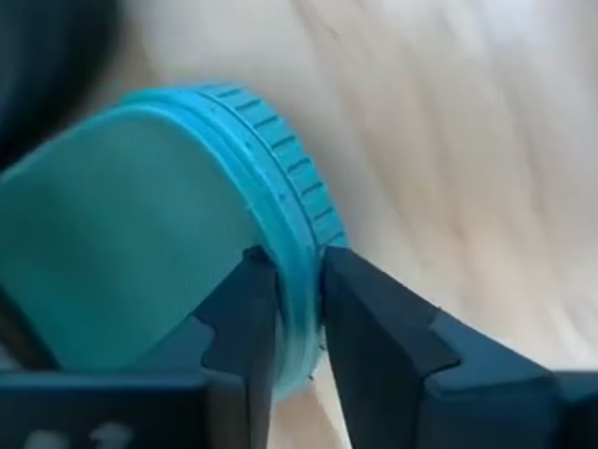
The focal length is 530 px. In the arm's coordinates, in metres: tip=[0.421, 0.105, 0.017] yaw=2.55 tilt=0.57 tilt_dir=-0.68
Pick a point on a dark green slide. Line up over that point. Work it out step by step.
Dark green slide: at (138, 240)
Where the gripper would land: (349, 232)
Offset right in the image ≈ -0.042 m
Offset up in the image ≈ 0.000 m
Image right, in the arm's axes = (cos(yaw), sin(yaw)) = (cos(2.55), sin(2.55)) = (-0.830, 0.558)
Image up, in the arm's axes = (-sin(yaw), cos(yaw)) = (-0.558, -0.830)
Move = offset right × image right + offset up × image up = -0.042 × (-0.830, 0.558) + 0.000 × (-0.558, -0.830) = (0.035, -0.023) m
Goal = tip + move = (0.421, 0.105) + (0.035, -0.023) = (0.456, 0.082) m
Length of the move = √(0.035² + (-0.023)²) = 0.042 m
Lined up to begin with (within 0.02 m)? 0.042 ≥ 0.02, so no
